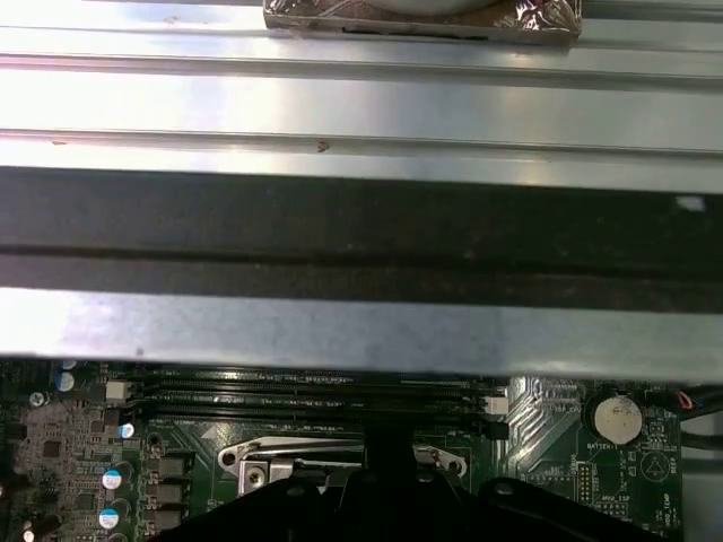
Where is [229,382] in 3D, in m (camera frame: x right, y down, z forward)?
(-0.054, 0.044, 0.188)

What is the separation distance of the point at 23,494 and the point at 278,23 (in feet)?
0.80

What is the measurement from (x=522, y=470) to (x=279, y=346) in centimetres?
17.7

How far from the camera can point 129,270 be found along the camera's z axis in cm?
4.4

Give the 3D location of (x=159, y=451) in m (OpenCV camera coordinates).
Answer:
(-0.083, 0.073, 0.185)

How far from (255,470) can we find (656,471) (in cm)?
16.7

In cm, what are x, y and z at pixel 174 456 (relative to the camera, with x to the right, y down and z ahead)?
(-7.6, 7.4, 18.3)

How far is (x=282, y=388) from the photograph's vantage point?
7.37 inches

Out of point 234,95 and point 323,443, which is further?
point 234,95

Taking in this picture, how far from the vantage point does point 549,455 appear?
0.19m

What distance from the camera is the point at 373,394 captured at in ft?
0.61

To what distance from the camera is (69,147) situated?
8.91 inches

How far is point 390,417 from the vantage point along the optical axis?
0.19 m

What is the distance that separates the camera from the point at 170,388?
18.6cm

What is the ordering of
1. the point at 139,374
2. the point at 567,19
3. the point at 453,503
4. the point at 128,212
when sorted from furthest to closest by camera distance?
the point at 567,19, the point at 139,374, the point at 453,503, the point at 128,212

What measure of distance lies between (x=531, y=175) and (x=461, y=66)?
6.7cm

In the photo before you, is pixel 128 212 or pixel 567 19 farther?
pixel 567 19

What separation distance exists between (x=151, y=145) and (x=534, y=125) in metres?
0.20

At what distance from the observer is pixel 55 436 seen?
186 mm

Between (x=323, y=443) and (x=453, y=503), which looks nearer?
(x=453, y=503)

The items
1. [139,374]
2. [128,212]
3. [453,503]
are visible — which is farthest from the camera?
[139,374]

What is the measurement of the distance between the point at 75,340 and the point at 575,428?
0.20 metres

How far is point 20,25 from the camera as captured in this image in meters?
0.23
